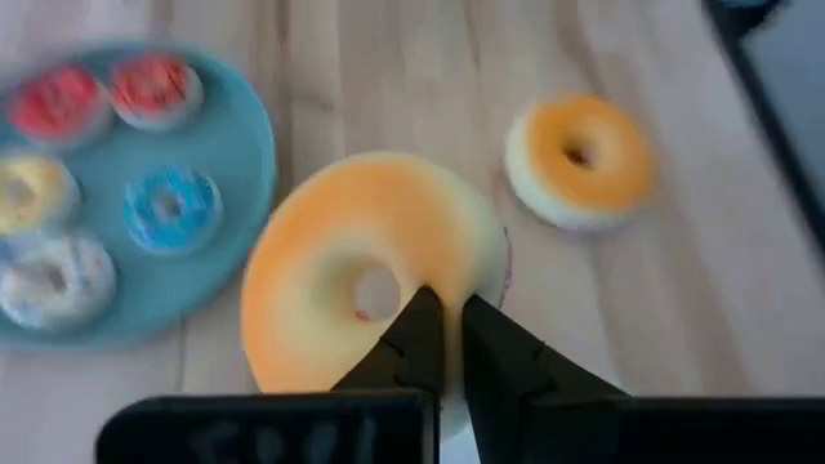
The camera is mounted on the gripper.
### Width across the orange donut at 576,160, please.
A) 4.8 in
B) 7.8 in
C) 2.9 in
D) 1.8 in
C) 2.9 in

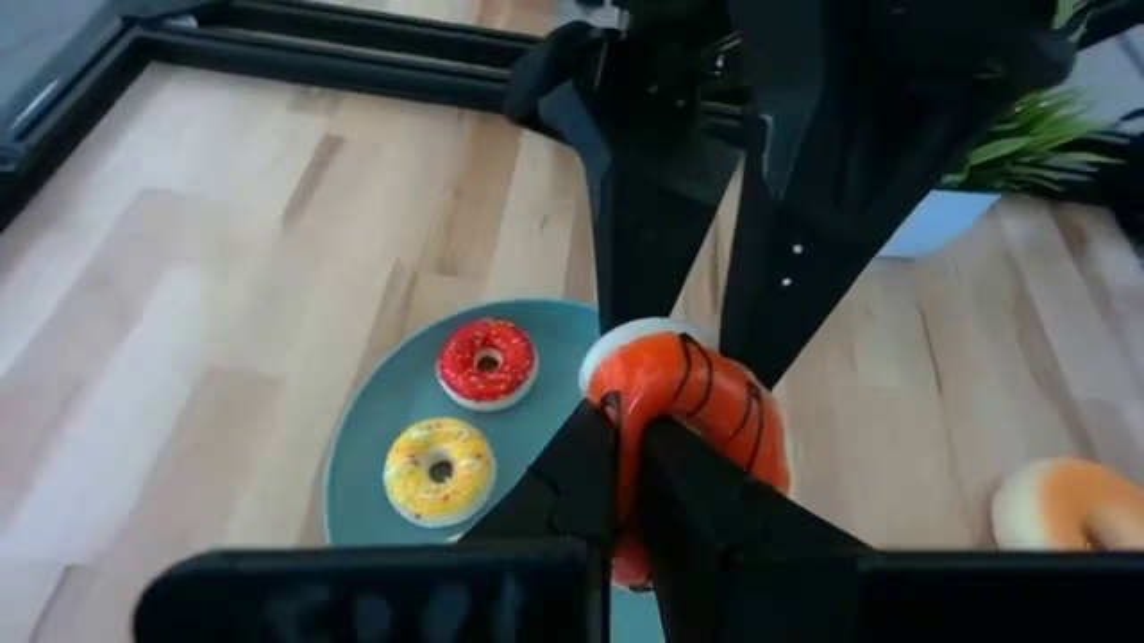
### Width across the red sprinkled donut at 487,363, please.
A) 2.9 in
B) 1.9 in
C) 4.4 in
B) 1.9 in

